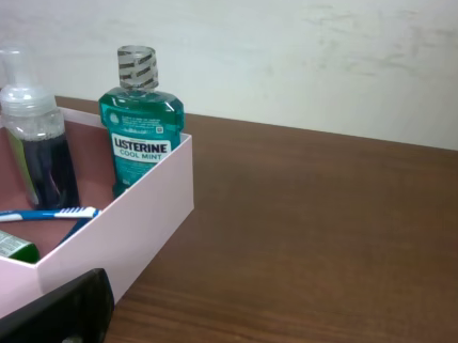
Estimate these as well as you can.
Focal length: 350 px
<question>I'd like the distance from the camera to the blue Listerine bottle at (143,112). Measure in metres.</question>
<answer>about 0.310 metres</answer>
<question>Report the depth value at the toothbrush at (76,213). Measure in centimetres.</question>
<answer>about 34.5 centimetres</answer>
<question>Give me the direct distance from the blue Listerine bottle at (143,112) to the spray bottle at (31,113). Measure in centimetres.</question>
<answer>about 10.1 centimetres</answer>
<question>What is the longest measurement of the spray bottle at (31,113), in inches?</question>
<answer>about 6.2 inches</answer>
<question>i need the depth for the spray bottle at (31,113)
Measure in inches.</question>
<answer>about 12.1 inches</answer>
